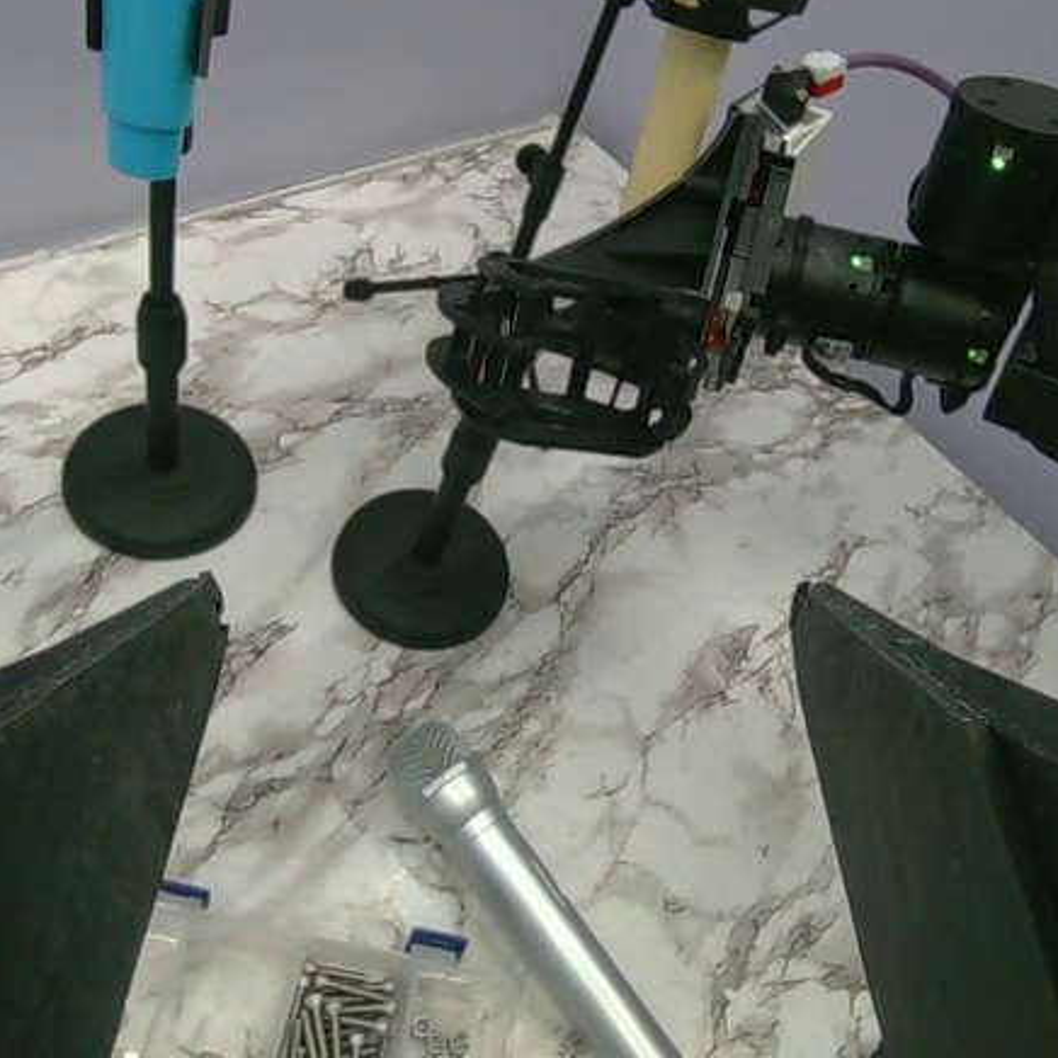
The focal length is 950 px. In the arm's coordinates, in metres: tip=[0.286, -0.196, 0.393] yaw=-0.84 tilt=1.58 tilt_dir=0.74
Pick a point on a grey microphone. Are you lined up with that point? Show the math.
Grey microphone: pixel (438, 777)
Spot straight below the gripper: (281, 1050)
Error right in the image ≈ 0.052 m
Error up in the image ≈ 0.115 m
Image right, in the arm's axes = (cos(yaw), sin(yaw)) = (cos(-0.84), sin(-0.84)) = (0.667, -0.745)
Image up, in the arm's axes = (-sin(yaw), cos(yaw)) = (0.745, 0.667)
Move = error right × image right + error up × image up = 0.052 × (0.667, -0.745) + 0.115 × (0.745, 0.667) = (0.120, 0.038) m
Goal = tip + move = (0.286, -0.196) + (0.120, 0.038) = (0.406, -0.158) m
Distance to move = √(0.120² + 0.038²) = 0.126 m
Lined up (within 0.02 m)? 0.126 ≥ 0.02, so no
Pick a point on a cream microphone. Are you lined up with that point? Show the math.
Cream microphone: pixel (692, 61)
Spot straight below the gripper: (281, 1050)
Error right in the image ≈ 0.103 m
Error up in the image ≈ 0.380 m
Image right, in the arm's axes = (cos(yaw), sin(yaw)) = (cos(-0.84), sin(-0.84)) = (0.667, -0.745)
Image up, in the arm's axes = (-sin(yaw), cos(yaw)) = (0.745, 0.667)
Move = error right × image right + error up × image up = 0.103 × (0.667, -0.745) + 0.380 × (0.745, 0.667) = (0.352, 0.177) m
Goal = tip + move = (0.286, -0.196) + (0.352, 0.177) = (0.638, -0.019) m
Distance to move = √(0.352² + 0.177²) = 0.394 m
Lined up (within 0.02 m)? 0.394 ≥ 0.02, so no
